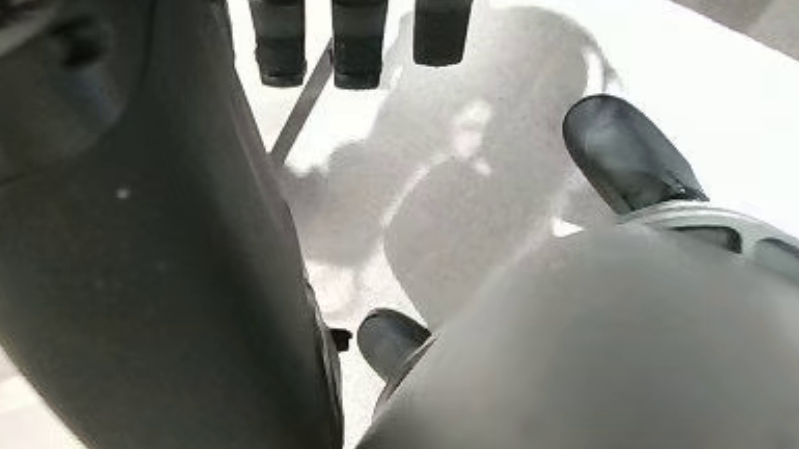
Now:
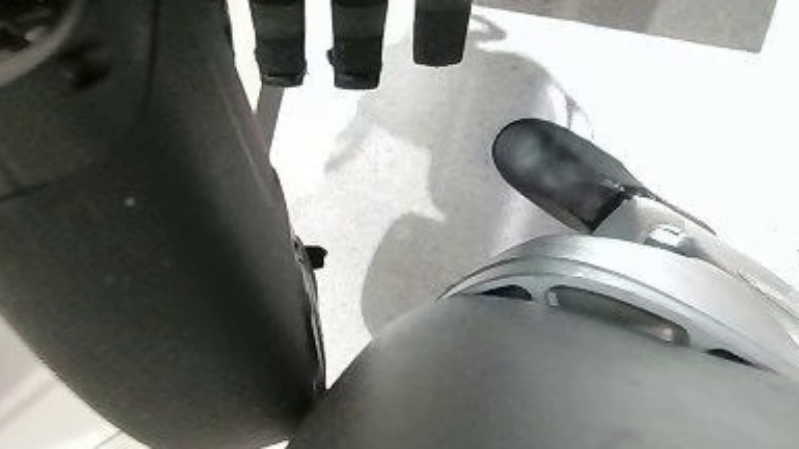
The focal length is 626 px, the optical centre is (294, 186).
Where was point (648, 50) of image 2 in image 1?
[758, 62]
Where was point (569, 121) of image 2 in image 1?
[651, 112]
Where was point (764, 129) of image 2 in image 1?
out of view
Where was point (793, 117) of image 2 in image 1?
out of view
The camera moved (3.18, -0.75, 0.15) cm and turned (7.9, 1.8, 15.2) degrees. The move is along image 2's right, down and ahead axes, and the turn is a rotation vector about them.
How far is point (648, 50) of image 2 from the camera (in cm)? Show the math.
Match in image 1: (758, 62)
Lens distortion: small
Without the rotation = (758, 62) rotated by (-7.9, -1.8, -15.2) degrees = (681, 42)
Shift in x = 681 - 648 = 33 px
Pixels from centre = 681 - 294 = 387 px
Depth = (focal length × move right - pixels from centre × move ahead) / shift = (626 × 3.18 - 387 × 0.15) / 33 = (1990.68 - 58.05) / 33 = 1932.63 / 33 = 58.6 cm
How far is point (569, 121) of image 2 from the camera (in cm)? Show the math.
Match in image 1: (651, 112)
Lens distortion: small
Without the rotation = (651, 112) rotated by (-7.9, -1.8, -15.2) degrees = (601, 113)
Shift in x = 601 - 569 = 32 px
Pixels from centre = 601 - 294 = 307 px
Depth = (focal length × move right - pixels from centre × move ahead) / shift = (626 × 3.18 - 307 × 0.15) / 32 = (1990.68 - 46.05) / 32 = 1944.63 / 32 = 60.8 cm
